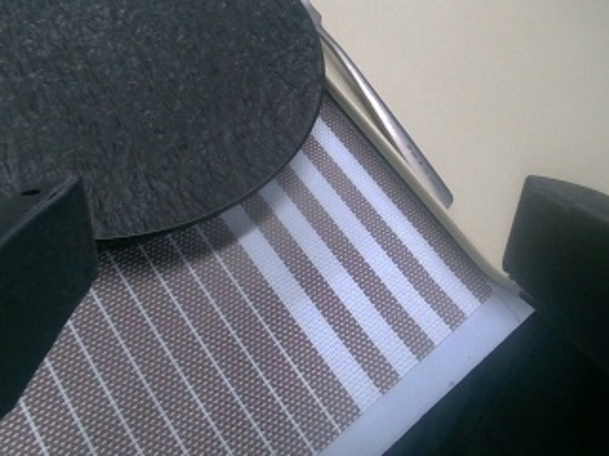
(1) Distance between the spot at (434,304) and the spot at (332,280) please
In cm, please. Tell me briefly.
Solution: Just about 5.0 cm.
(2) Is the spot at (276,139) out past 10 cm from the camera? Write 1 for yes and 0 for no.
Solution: 1
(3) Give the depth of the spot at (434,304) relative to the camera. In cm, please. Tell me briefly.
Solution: The camera is 19.7 cm from the spot at (434,304).
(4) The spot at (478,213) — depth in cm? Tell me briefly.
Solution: Somewhere near 22.5 cm.
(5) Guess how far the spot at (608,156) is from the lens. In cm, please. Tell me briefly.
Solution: 26.6 cm from the camera.
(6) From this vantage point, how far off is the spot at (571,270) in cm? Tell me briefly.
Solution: Maybe 7.9 cm.
